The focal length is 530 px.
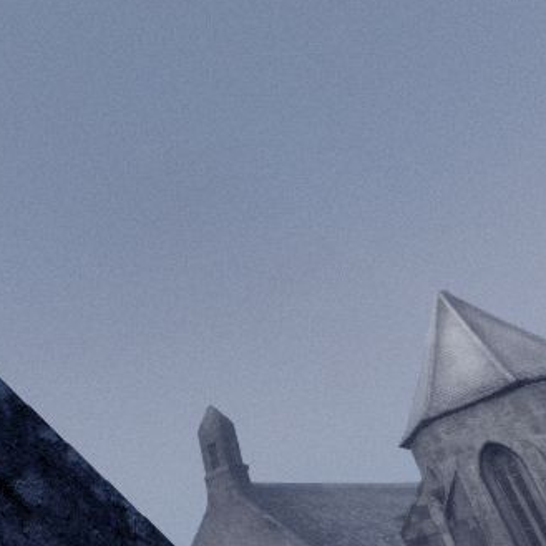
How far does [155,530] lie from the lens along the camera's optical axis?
1794mm

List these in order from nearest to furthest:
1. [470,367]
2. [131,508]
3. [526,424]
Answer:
[131,508] < [526,424] < [470,367]

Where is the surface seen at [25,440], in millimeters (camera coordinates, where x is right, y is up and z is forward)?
(-785, -534, 1563)

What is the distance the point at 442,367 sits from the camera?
18.5 metres

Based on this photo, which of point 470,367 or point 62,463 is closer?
point 62,463

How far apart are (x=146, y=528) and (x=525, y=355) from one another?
17.7 metres

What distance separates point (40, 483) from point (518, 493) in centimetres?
1705

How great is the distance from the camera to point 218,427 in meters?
27.1

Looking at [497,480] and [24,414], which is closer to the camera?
[24,414]

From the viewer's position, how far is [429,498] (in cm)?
1585

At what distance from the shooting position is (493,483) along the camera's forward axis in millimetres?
16118

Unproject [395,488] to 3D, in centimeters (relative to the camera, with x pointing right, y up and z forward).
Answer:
(810, -1508, 3842)

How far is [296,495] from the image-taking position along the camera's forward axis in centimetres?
2881

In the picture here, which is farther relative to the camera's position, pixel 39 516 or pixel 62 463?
pixel 62 463

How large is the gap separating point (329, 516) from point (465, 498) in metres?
13.0

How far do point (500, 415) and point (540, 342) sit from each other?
326cm

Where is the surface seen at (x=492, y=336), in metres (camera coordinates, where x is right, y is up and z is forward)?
(6.85, -2.11, 18.55)

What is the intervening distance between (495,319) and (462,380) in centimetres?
309

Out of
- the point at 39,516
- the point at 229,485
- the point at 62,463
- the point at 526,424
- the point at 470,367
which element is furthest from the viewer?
the point at 229,485

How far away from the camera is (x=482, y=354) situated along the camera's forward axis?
17.8 metres

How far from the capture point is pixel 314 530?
2482 cm

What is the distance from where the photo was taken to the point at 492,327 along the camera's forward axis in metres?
19.0

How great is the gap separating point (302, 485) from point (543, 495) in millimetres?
17877
